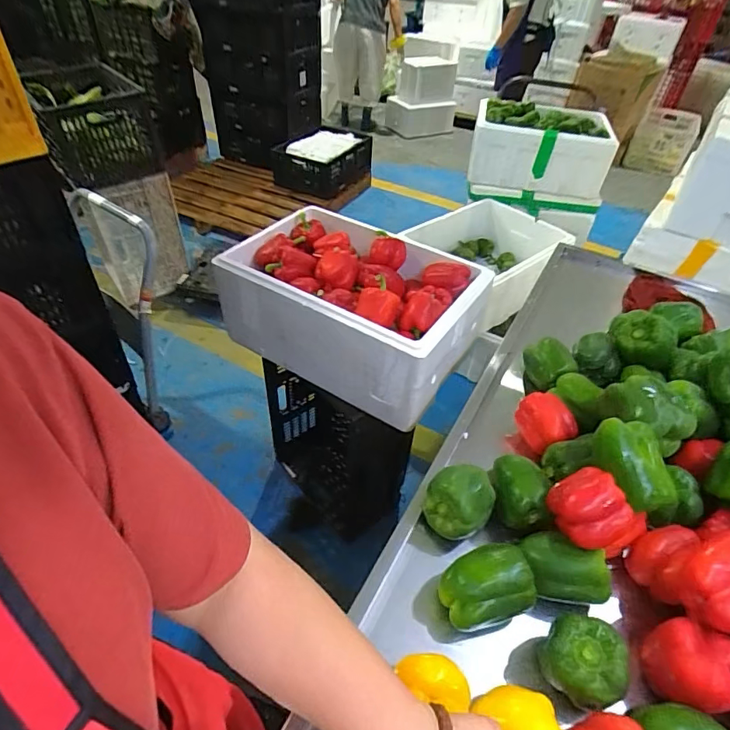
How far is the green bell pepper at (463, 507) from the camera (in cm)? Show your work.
Edges: (458, 464), (458, 541)
Real size ~ 9.9 cm
Apparent size = 541 - 464 = 77 px
Focal length ~ 470 px
Depth = focal length * real size / apparent size = 470 * 9.9 / 77 = 60.4 cm
